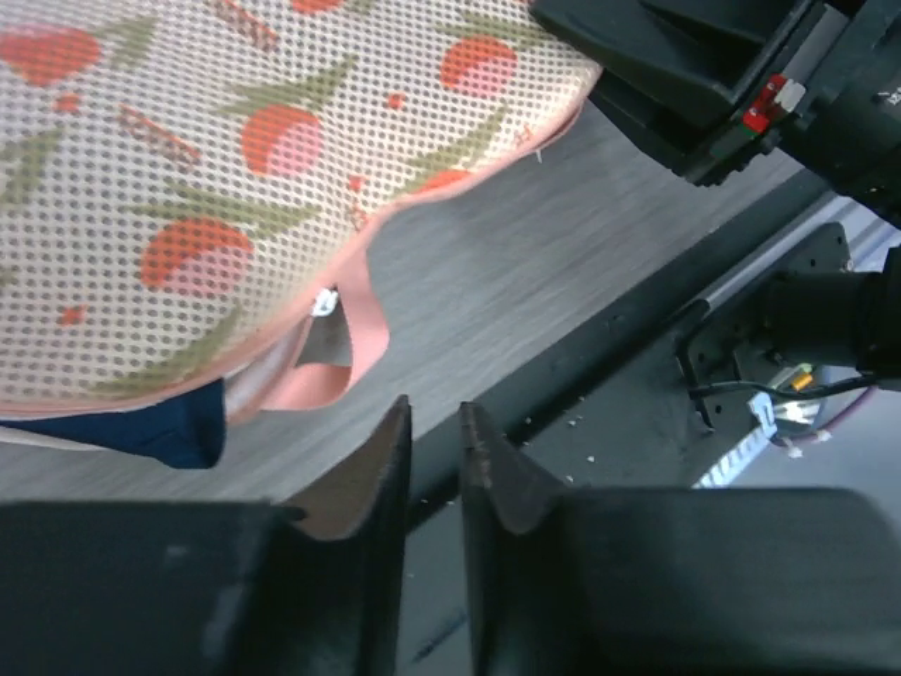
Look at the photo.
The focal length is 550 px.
lateral move to align with the bag at [207, 158]: left by 2.6 inches
the pink loop strap sideways distance from gripper: left by 2.1 inches
the pink loop strap forward offset from the jaw tips along the tool axis: 2.0 inches
